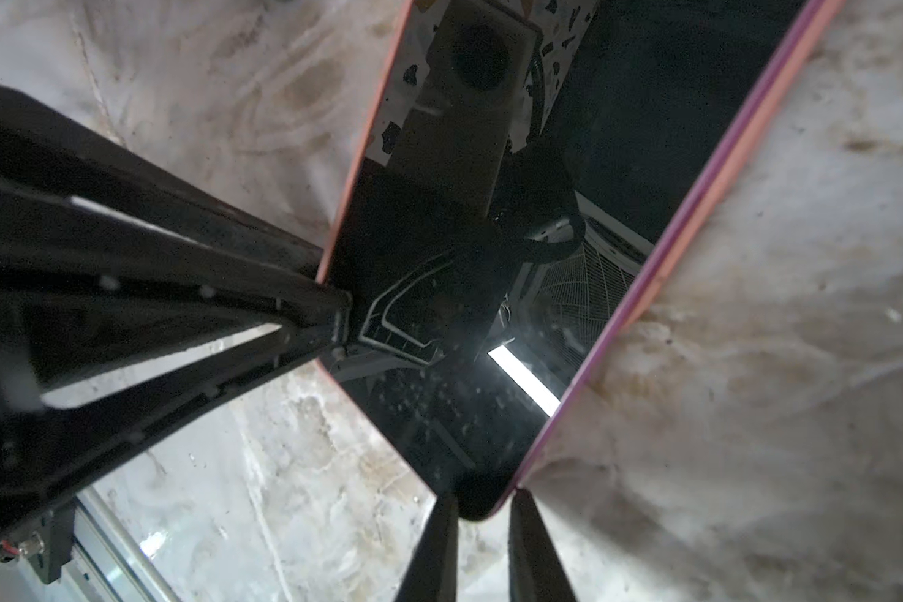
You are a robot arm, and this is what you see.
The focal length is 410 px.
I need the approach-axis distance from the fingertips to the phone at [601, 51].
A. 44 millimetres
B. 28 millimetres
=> B. 28 millimetres
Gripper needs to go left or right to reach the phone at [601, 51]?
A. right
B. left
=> A. right
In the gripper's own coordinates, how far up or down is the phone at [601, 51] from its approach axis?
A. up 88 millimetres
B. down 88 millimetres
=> A. up 88 millimetres
